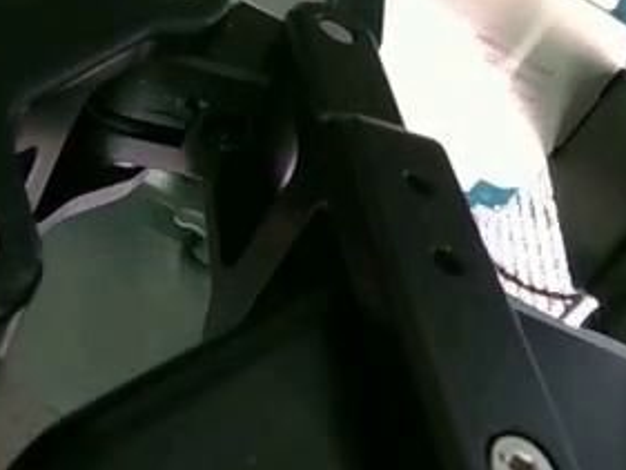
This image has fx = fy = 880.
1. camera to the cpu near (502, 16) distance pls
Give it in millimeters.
139
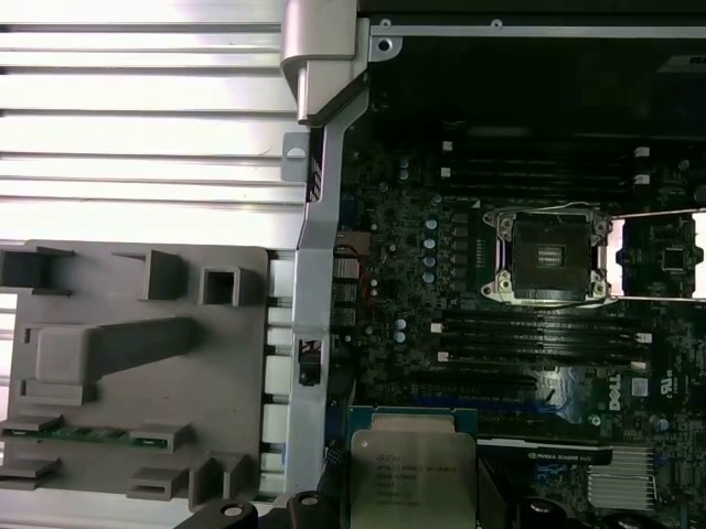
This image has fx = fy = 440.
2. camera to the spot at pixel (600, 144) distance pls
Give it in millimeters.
329
